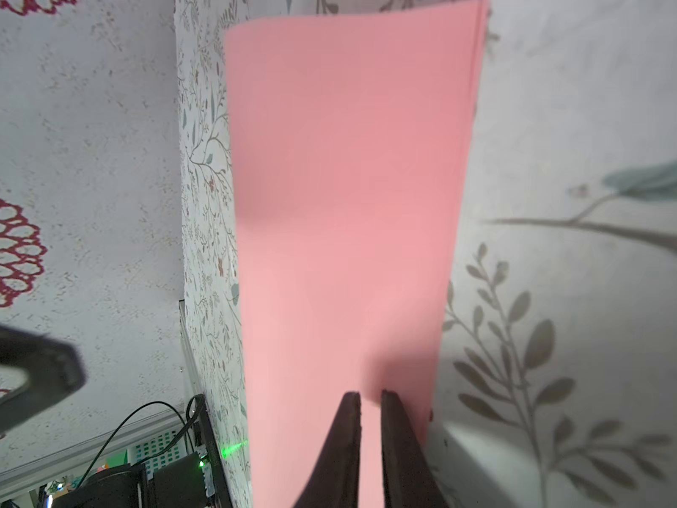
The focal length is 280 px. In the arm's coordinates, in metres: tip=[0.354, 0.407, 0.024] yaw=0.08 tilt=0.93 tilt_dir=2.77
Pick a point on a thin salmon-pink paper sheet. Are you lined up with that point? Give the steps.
Thin salmon-pink paper sheet: pixel (353, 92)
Going straight down, the gripper lands at: (380, 403)
Error right in the image: about -0.004 m
Error up in the image: about 0.095 m
Image right, in the arm's axes = (cos(yaw), sin(yaw)) = (cos(0.08), sin(0.08)) = (0.997, 0.080)
Image up, in the arm's axes = (-sin(yaw), cos(yaw)) = (-0.080, 0.997)
Move = error right * image right + error up * image up = -0.004 * (0.997, 0.080) + 0.095 * (-0.080, 0.997) = (-0.012, 0.094) m
Goal = tip + move = (0.354, 0.407) + (-0.012, 0.094) = (0.342, 0.501) m
Length of the move = sqrt((-0.012)^2 + 0.094^2) = 0.095 m
Lined up (within 0.02 m)? 0.095 >= 0.02, so no
